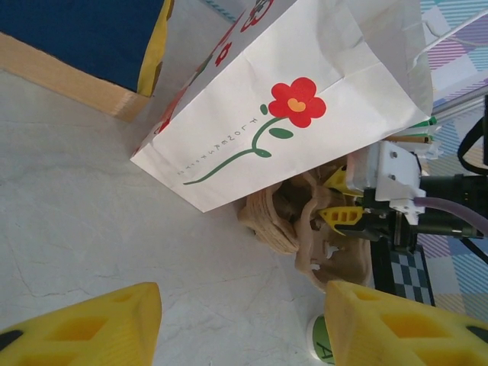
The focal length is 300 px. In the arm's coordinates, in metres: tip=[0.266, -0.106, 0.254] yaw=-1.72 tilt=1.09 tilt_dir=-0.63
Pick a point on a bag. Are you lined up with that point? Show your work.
Bag: at (309, 80)
Going straight down, the gripper lands at: (57, 316)
Error right in the picture ≈ 0.067 m
Error up in the picture ≈ 0.139 m
Picture right, in the arm's axes = (cos(yaw), sin(yaw)) = (cos(-1.72), sin(-1.72)) = (-0.149, -0.989)
Picture up, in the arm's axes = (-sin(yaw), cos(yaw)) = (0.989, -0.149)
Move = error right · picture right + error up · picture up = 0.067 · (-0.149, -0.989) + 0.139 · (0.989, -0.149) = (0.127, -0.087) m
Goal = tip + move = (0.266, -0.106) + (0.127, -0.087) = (0.393, -0.193) m
Distance to move = √(0.127² + (-0.087)²) = 0.154 m
Lined up (within 0.02 m)? 0.154 ≥ 0.02, so no
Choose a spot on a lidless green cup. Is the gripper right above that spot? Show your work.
Lidless green cup: at (317, 335)
Going straight down, the gripper lands at: (57, 316)
Error right in the picture ≈ 0.328 m
Error up in the picture ≈ -0.020 m
Picture right, in the arm's axes = (cos(yaw), sin(yaw)) = (cos(-1.72), sin(-1.72)) = (-0.149, -0.989)
Picture up, in the arm's axes = (-sin(yaw), cos(yaw)) = (0.989, -0.149)
Move = error right · picture right + error up · picture up = 0.328 · (-0.149, -0.989) + (-0.020) · (0.989, -0.149) = (-0.069, -0.321) m
Goal = tip + move = (0.266, -0.106) + (-0.069, -0.321) = (0.197, -0.427) m
Distance to move = √((-0.069)² + (-0.321)²) = 0.328 m
Lined up (within 0.02 m)? 0.328 ≥ 0.02, so no
